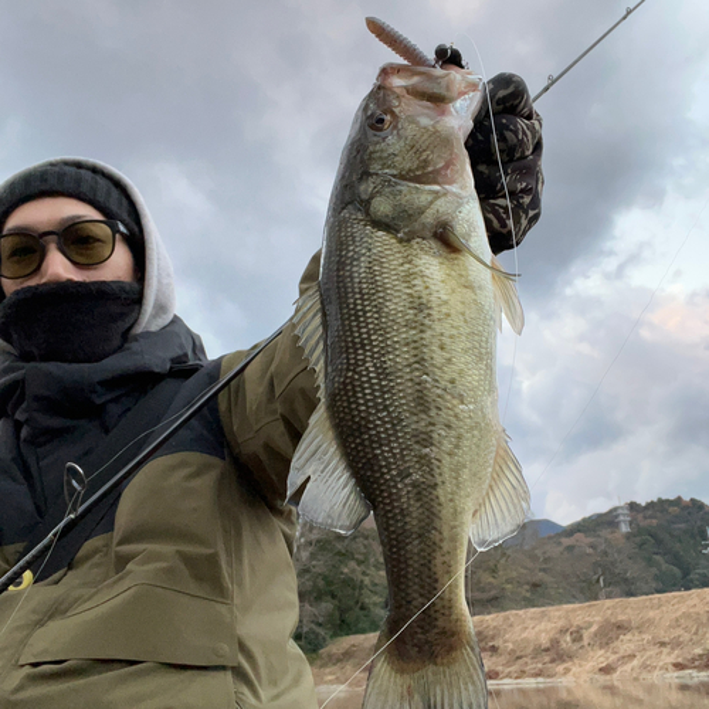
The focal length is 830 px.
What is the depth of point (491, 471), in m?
0.484
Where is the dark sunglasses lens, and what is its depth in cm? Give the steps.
Pixel: (88, 243)
Opposite edges: (61, 240), (112, 243)
Apparent span = sqrt((112 - 61)^2 + (243 - 240)^2) = 51 px
True span ≈ 4.5 cm
Distance from the camera = focal length * true span / apparent span = 830 * 4.5 / 51 = 73.2 cm
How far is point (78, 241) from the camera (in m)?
0.722
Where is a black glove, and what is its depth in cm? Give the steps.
Pixel: (512, 158)
Opposite edges: (506, 74), (508, 247)
Apparent span = sqrt((508 - 506)^2 + (247 - 74)^2) = 173 px
True span ≈ 12.2 cm
Distance from the camera = focal length * true span / apparent span = 830 * 12.2 / 173 = 58.5 cm
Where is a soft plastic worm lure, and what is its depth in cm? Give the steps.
Pixel: (399, 43)
Opposite edges: (366, 20), (434, 65)
Apparent span = sqrt((434 - 366)^2 + (65 - 20)^2) = 82 px
True span ≈ 5.2 cm
Distance from the camera = focal length * true span / apparent span = 830 * 5.2 / 82 = 52.6 cm
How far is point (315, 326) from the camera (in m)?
0.514
